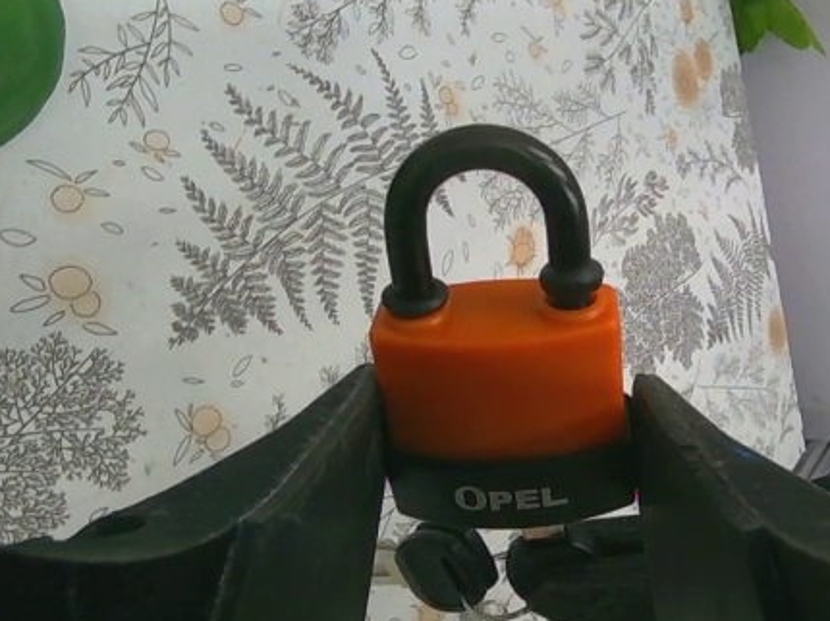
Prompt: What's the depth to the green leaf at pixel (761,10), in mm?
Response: 600 mm.

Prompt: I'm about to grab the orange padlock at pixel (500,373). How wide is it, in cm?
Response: 4.1 cm.

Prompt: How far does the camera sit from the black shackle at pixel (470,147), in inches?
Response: 4.3 in.

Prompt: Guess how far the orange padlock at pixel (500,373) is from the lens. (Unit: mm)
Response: 120 mm.

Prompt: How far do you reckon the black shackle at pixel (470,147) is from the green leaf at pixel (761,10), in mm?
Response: 569 mm.

